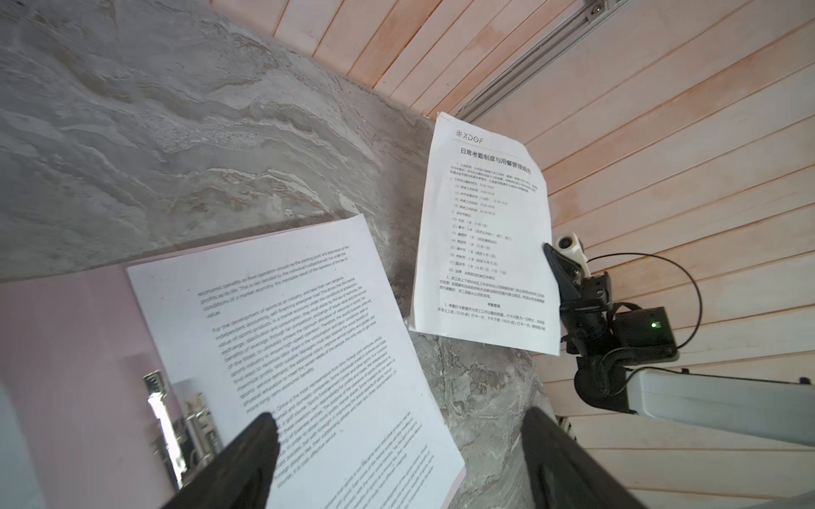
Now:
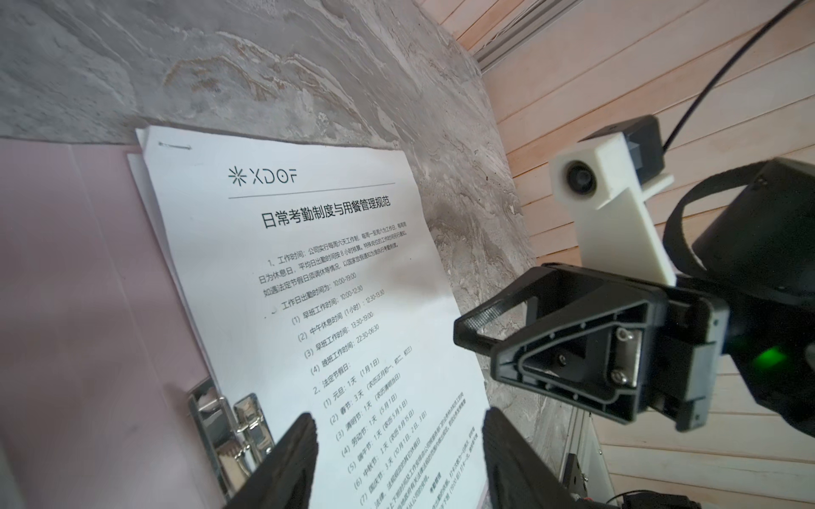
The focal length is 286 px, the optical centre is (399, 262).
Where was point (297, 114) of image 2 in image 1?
[267, 215]
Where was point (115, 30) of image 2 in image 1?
[139, 187]
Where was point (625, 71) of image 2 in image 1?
[572, 134]
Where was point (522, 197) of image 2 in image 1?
hidden
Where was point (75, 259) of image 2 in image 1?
[103, 342]
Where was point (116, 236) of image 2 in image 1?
[129, 323]
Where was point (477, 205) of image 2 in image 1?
hidden
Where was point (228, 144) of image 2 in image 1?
[210, 248]
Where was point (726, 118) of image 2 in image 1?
[661, 171]
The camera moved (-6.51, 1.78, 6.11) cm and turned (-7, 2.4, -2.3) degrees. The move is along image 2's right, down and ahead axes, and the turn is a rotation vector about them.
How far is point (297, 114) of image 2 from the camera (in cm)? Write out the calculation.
In image 1: (267, 215)
Lens distortion: small, but non-square pixels can throw off triangulation
Depth by eye ≈ 20.7 cm
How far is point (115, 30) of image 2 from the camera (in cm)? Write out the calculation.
In image 1: (139, 187)
Lens distortion: small, but non-square pixels can throw off triangulation
Depth by eye ≈ 13.6 cm
